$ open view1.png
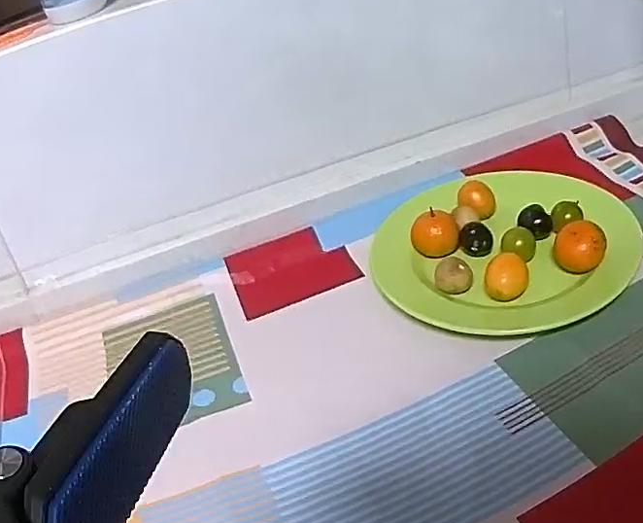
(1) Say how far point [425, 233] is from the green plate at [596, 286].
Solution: Roughly 14.2cm.
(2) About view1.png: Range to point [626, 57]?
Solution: Roughly 58.4cm.
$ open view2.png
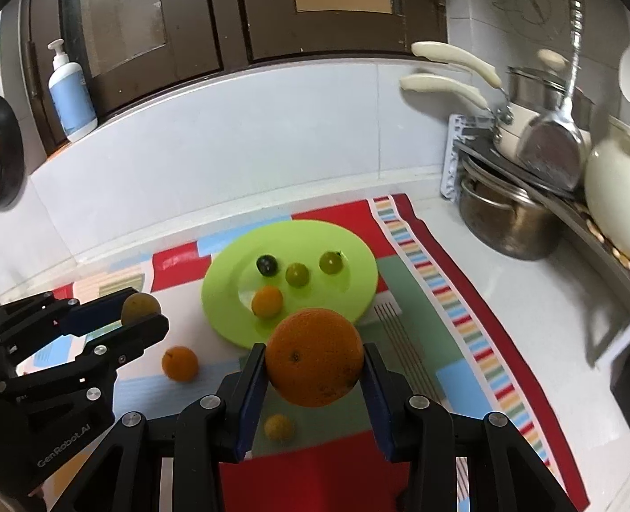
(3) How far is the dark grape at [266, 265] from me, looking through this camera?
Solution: Roughly 33.7cm.
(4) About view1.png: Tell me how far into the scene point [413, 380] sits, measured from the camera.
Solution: Roughly 38.8cm.
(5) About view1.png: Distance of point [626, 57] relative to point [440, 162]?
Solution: Roughly 26.9cm.
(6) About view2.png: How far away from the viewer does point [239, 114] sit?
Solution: Roughly 32.8cm.
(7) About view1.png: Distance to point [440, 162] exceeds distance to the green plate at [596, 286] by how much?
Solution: Roughly 16.1cm.
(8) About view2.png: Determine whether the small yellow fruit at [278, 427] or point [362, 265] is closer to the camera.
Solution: The small yellow fruit at [278, 427].
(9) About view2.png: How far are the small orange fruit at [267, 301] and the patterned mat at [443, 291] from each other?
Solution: Roughly 20.8cm.
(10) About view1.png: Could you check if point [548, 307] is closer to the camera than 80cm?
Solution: Yes.
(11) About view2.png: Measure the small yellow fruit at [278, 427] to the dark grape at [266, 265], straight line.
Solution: Roughly 19.7cm.
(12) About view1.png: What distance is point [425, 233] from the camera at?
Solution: Roughly 47.1cm.
